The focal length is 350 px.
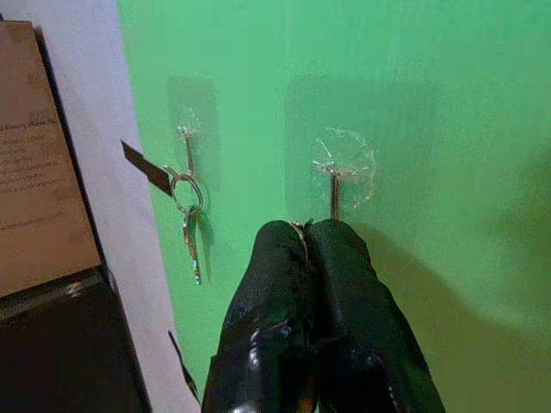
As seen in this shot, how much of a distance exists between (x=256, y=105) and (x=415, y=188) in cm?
7.1

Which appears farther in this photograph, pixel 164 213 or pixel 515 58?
pixel 164 213

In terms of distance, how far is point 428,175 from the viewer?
0.286 ft

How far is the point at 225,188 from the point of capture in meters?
0.17

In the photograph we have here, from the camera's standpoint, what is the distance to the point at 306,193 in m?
0.12

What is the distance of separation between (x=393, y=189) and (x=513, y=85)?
37mm

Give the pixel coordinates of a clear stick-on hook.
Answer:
[337, 176]

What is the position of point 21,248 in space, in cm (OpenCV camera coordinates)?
(-39.1, 7.1, 52.9)

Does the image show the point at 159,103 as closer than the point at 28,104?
Yes

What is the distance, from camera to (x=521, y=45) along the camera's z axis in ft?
0.22

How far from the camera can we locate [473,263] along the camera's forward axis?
8.4 cm

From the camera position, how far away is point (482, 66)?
0.07 meters

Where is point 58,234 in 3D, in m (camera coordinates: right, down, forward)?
(-0.348, 0.052, 0.553)

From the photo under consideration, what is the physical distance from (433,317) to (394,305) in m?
0.03

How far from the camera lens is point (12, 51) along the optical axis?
1.510ft

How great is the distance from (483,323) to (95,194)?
523 millimetres

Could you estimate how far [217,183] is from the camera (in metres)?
0.18

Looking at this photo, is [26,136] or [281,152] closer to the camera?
[281,152]
